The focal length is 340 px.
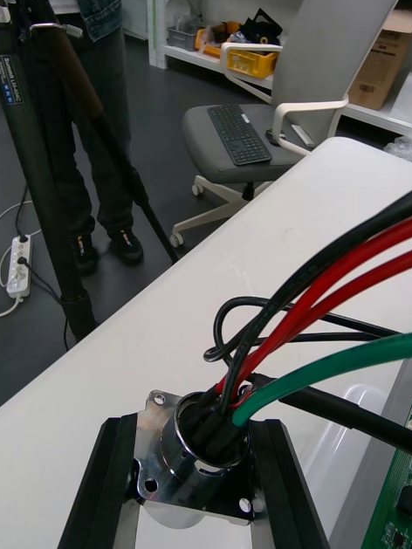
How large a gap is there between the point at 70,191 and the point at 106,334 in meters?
0.925

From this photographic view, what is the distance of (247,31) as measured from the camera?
2.410m

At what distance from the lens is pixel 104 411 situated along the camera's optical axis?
33.9 cm

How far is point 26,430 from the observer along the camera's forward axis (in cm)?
32.4

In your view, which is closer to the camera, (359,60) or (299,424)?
(299,424)

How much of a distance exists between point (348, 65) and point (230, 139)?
0.402 meters

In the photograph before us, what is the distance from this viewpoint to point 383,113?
224.9cm

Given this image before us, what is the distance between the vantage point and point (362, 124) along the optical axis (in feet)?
7.980

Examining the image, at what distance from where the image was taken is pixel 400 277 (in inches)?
19.03

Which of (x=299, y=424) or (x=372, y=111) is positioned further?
(x=372, y=111)

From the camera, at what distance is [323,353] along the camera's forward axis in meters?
0.397

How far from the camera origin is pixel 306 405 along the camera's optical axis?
3.46 inches

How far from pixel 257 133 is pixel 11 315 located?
1.104 m

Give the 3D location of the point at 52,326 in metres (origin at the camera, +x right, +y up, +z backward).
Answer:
(-0.548, -0.188, -1.216)

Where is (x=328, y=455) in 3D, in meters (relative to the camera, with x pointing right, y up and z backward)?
(0.118, -0.174, -0.327)

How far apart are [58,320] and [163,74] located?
2486 mm

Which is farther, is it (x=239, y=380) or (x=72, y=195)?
(x=72, y=195)

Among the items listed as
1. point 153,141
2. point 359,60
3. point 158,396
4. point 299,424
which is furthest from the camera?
point 153,141

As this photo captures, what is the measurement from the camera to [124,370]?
14.53 inches

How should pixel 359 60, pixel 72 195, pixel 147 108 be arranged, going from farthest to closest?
pixel 147 108 → pixel 72 195 → pixel 359 60

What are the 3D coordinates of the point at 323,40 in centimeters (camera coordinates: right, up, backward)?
(36.3, 72.6, -105.4)

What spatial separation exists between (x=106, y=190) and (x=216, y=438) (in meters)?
1.228

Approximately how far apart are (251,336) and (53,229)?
51.7 centimetres
